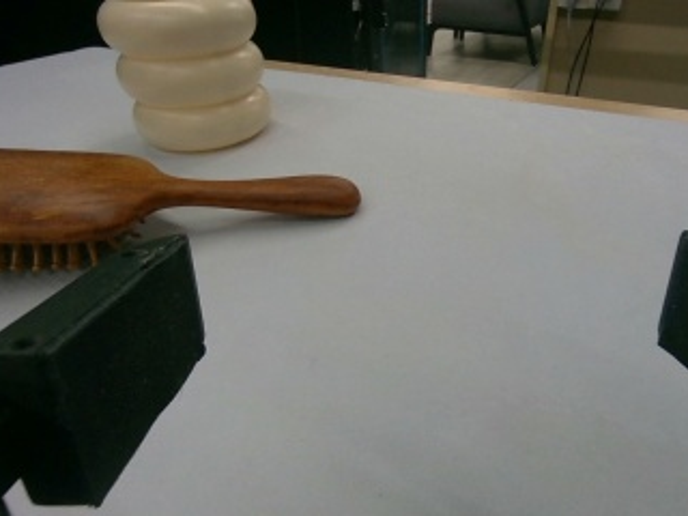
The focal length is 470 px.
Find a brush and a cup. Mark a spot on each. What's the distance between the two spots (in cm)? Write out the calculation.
Brush: at (104, 198), depth: about 21.8 cm
Cup: at (188, 72), depth: about 31.0 cm
Gap in the image plane: about 9.6 cm
Depth gap = 31.0 - 21.8 = 9.2 cm
Total distance = sqrt(gap in the image plane^2 + depth gap^2) = sqrt(9.6^2 + 9.2^2) = 13.3 cm
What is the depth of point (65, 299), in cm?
6.5
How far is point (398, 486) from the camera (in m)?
0.138
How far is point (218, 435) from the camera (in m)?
0.154
